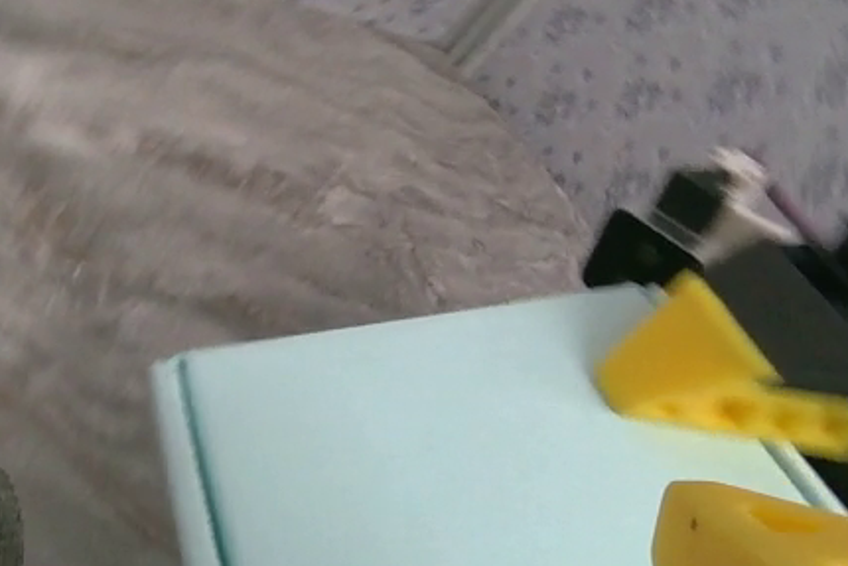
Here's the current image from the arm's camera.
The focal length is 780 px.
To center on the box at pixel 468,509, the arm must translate right.
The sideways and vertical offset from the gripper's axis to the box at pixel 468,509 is 3 centimetres right and 6 centimetres down.
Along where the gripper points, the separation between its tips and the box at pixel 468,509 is 6 centimetres.
